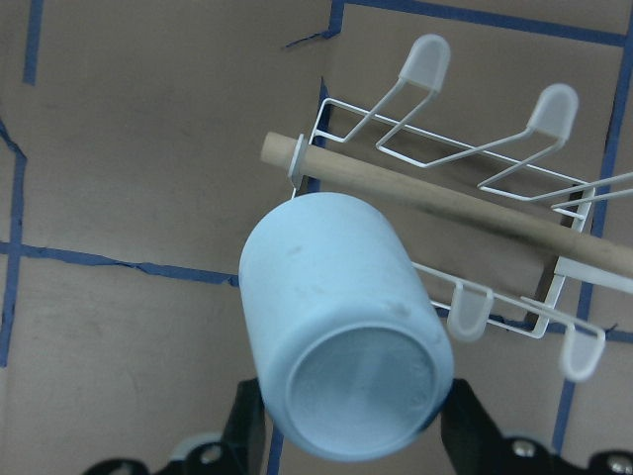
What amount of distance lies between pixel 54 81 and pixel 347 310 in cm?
36.1

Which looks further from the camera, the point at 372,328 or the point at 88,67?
the point at 88,67

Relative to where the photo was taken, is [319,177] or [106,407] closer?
[319,177]

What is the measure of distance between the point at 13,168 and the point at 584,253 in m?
0.411

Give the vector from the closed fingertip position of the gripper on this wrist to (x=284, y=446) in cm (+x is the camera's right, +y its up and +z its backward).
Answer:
(-4.3, -12.2, -23.2)

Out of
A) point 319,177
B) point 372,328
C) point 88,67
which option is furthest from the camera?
point 88,67

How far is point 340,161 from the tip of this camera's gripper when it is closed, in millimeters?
100

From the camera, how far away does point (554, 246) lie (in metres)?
0.208

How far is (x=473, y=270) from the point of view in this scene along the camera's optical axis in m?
0.379

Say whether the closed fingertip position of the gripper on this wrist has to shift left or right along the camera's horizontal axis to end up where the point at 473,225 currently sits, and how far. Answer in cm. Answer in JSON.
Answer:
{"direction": "right", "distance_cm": 5.8}

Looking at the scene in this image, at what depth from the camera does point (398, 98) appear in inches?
14.56

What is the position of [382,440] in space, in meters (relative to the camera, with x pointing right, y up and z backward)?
(0.018, -0.062, -0.138)

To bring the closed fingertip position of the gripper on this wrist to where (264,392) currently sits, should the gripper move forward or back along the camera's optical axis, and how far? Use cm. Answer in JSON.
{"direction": "back", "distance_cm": 2.9}

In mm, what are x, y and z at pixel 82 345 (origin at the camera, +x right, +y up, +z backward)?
(-201, -94, -383)

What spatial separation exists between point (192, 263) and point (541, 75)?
323 mm

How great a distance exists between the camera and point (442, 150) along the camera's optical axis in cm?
37.3

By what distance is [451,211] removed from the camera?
0.668 ft

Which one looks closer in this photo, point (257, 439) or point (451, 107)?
point (257, 439)

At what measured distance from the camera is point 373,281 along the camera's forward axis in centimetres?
13.0

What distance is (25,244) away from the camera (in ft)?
1.236

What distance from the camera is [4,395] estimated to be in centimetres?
38.6

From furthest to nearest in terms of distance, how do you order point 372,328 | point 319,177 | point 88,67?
point 88,67 → point 319,177 → point 372,328

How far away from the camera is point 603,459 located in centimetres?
10.2

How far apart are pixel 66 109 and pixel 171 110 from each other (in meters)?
0.085

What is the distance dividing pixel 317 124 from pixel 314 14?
87mm

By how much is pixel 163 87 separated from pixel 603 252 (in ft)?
1.074

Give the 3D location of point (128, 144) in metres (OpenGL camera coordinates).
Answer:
(-0.158, 0.073, -0.371)
